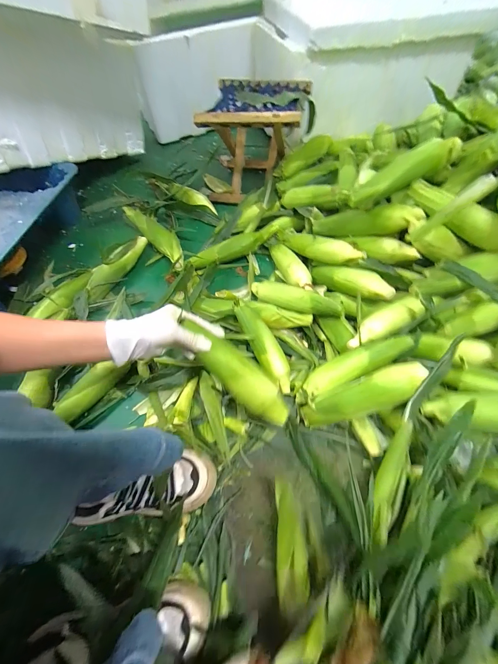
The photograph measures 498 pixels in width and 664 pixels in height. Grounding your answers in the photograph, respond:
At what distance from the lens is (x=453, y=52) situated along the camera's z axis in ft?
2.861

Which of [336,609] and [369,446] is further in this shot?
[369,446]

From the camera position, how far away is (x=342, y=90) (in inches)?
36.07

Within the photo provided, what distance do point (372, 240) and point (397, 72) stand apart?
29.80 inches

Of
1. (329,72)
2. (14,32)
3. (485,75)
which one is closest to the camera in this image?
(14,32)

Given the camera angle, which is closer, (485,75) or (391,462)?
(391,462)

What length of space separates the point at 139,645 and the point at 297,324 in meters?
0.516

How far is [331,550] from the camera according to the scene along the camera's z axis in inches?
15.87

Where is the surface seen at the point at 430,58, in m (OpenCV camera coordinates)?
(0.589, -0.887, 0.871)

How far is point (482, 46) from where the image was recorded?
1.306 m

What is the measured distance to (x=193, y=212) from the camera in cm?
82.8

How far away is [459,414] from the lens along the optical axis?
15.85 inches

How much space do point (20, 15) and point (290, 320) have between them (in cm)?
85.0

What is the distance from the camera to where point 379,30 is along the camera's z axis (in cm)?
74.5

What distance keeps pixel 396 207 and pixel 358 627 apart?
26.48 inches

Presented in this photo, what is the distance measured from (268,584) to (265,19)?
4.696ft

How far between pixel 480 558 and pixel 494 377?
267 millimetres

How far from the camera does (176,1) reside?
0.845m

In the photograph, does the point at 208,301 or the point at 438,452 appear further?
the point at 208,301

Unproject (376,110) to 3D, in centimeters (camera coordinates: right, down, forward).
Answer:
(49.0, -85.1, 103.2)

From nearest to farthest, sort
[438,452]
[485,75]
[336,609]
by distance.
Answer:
[336,609]
[438,452]
[485,75]

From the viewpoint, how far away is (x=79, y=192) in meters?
0.968

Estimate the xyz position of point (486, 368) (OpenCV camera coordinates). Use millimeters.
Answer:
(409, 63, 463)
